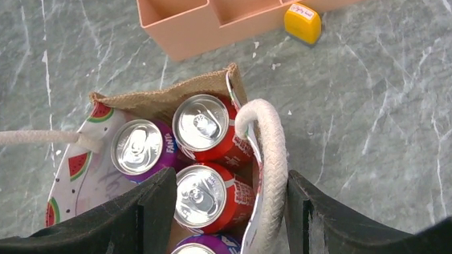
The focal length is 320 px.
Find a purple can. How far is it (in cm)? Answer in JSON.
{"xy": [144, 148], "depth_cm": 29.3}
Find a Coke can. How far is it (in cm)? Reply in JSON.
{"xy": [214, 199], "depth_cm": 26.9}
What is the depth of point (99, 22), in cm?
48.9
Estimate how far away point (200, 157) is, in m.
0.287
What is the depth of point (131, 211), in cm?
9.4
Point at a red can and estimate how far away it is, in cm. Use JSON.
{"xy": [204, 119], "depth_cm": 28.5}
